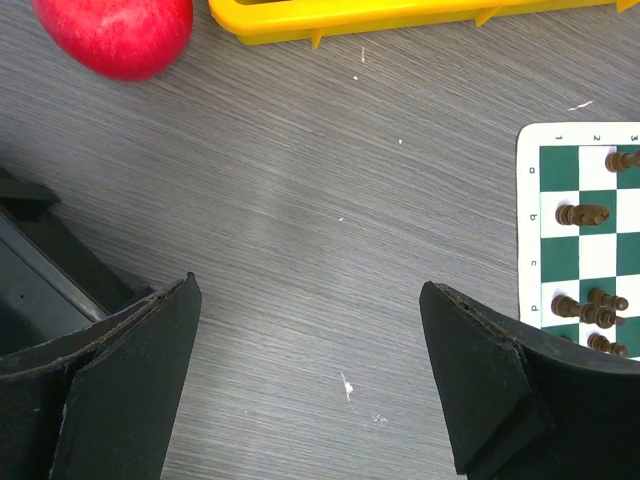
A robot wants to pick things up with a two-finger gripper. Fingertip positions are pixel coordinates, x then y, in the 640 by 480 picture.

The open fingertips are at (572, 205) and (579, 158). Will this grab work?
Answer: No

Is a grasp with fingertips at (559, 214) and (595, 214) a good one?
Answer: Yes

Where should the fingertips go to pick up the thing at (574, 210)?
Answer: [[576, 238], [578, 191]]

